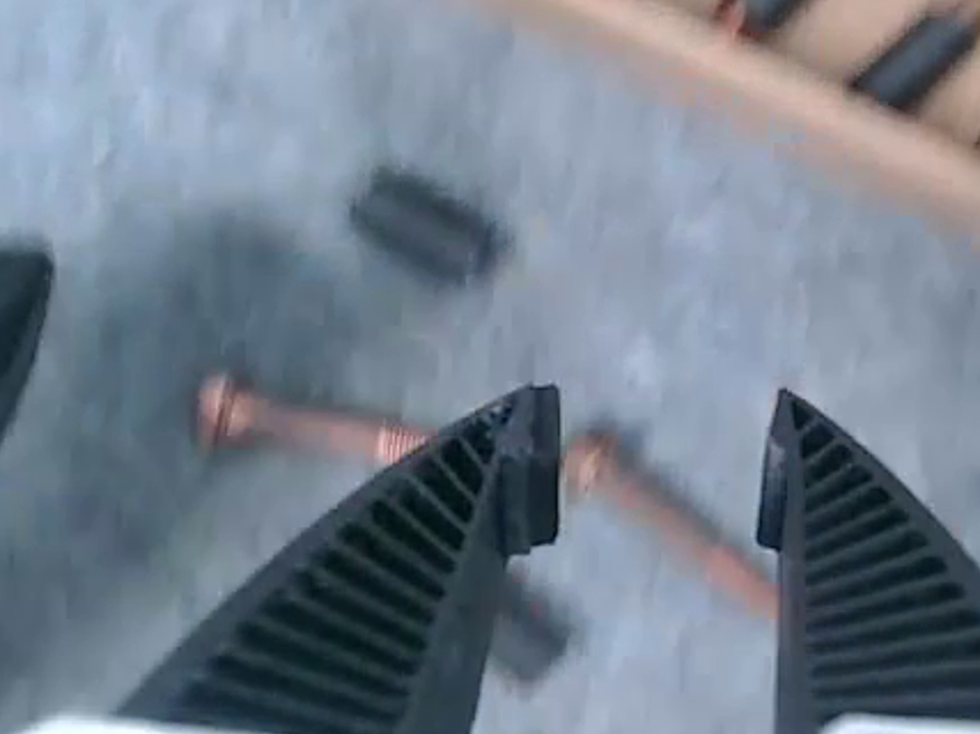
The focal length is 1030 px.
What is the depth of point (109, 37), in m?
0.268
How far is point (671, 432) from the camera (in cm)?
28.2
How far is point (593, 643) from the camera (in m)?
0.281
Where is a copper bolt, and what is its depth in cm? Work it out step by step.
Position in the image: (237, 418)
Endpoints: (199, 410), (421, 430)
Span in pixels = √((421 − 199)² + (430 − 410)²) = 223 px
True span ≈ 5.4 cm
Distance from the camera = focal length × true span / span in pixels = 1030 × 5.4 / 223 = 24.9 cm
